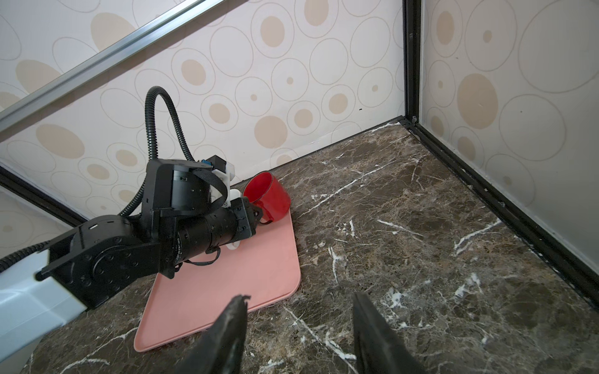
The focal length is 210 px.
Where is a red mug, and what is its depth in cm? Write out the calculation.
Pixel: (277, 205)
Opposite edges: (252, 178), (284, 216)
Apparent size = √((284 − 252)² + (216 − 178)²) = 50 px
Physical size ≈ 11.6 cm
Depth = focal length × physical size ÷ apparent size = 210 × 11.6 ÷ 50 = 48.7 cm
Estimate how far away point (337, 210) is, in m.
0.48
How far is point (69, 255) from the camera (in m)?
0.19
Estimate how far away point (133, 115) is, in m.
0.58
